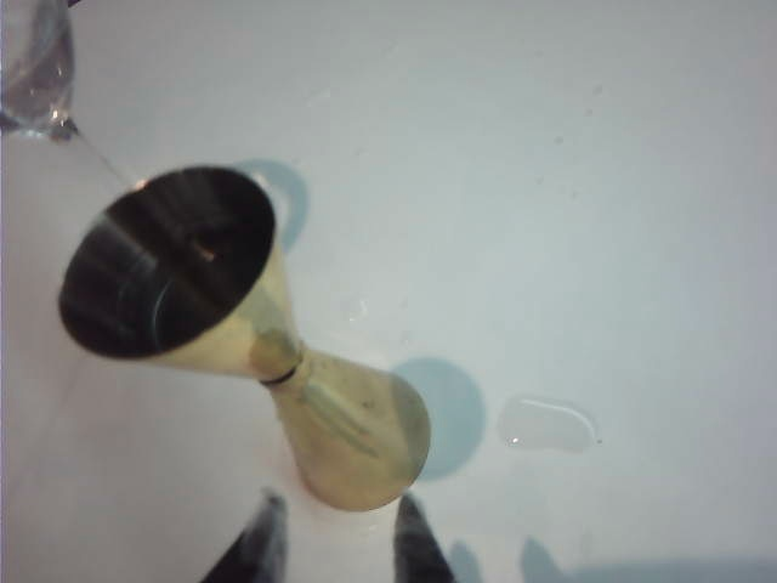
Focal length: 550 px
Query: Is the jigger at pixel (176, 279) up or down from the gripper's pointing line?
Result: up
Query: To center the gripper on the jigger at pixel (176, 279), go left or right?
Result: left
